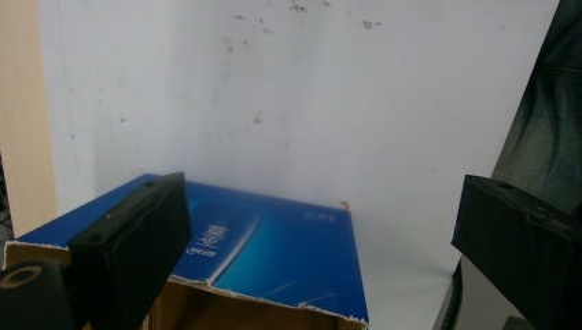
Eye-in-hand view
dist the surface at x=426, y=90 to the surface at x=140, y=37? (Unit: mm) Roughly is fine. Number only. 297
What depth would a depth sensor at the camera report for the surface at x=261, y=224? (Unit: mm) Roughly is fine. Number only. 282
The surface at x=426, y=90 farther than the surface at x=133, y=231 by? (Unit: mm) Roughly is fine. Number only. 229
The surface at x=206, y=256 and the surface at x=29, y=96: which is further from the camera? surface at x=29, y=96
